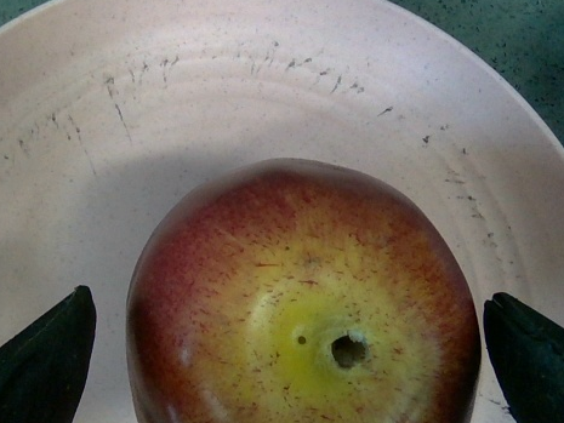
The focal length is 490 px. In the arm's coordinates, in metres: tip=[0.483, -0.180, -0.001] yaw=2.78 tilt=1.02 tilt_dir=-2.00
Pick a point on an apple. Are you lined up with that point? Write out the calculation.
Apple: at (305, 350)
Spot straight below the gripper: (282, 307)
Error right in the image: about 0.001 m
Error up in the image: about -0.013 m
Image right, in the arm's axes = (cos(yaw), sin(yaw)) = (cos(2.78), sin(2.78)) = (-0.935, 0.354)
Image up, in the arm's axes = (-sin(yaw), cos(yaw)) = (-0.354, -0.935)
Move = error right * image right + error up * image up = 0.001 * (-0.935, 0.354) + (-0.013) * (-0.354, -0.935) = (0.004, 0.013) m
Goal = tip + move = (0.483, -0.180) + (0.004, 0.013) = (0.487, -0.167) m
Distance to move = sqrt(0.004^2 + 0.013^2) = 0.014 m
Lined up (within 0.02 m)? 0.014 < 0.02, so yes
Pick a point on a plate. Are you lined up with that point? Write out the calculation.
Plate: at (21, 181)
Spot straight below the gripper: (282, 307)
Error right in the image: about -0.076 m
Error up in the image: about 0.051 m
Image right, in the arm's axes = (cos(yaw), sin(yaw)) = (cos(2.78), sin(2.78)) = (-0.935, 0.354)
Image up, in the arm's axes = (-sin(yaw), cos(yaw)) = (-0.354, -0.935)
Move = error right * image right + error up * image up = -0.076 * (-0.935, 0.354) + 0.051 * (-0.354, -0.935) = (0.053, -0.075) m
Goal = tip + move = (0.483, -0.180) + (0.053, -0.075) = (0.536, -0.255) m
Distance to move = sqrt(0.053^2 + (-0.075)^2) = 0.092 m
Lined up (within 0.02 m)? 0.092 >= 0.02, so no
